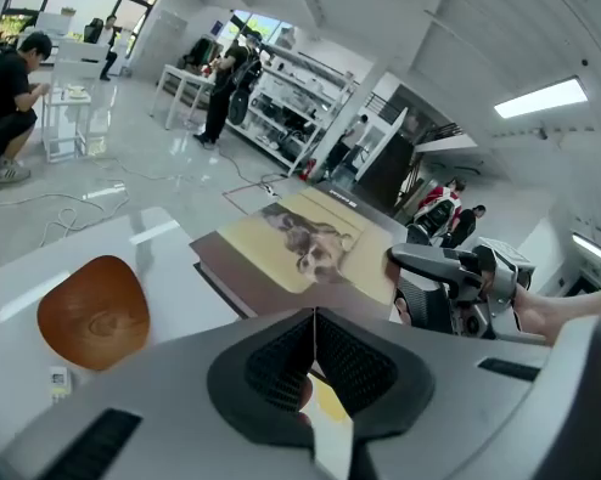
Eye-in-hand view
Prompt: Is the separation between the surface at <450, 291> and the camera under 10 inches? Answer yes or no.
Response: yes

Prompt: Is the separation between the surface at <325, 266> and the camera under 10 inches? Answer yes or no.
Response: yes

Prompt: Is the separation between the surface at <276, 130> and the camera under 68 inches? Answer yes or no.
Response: no

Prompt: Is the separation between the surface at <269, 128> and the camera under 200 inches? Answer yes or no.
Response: yes

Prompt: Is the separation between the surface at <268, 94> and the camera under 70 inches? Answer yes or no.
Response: no

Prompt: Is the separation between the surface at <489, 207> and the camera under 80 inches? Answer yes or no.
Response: no

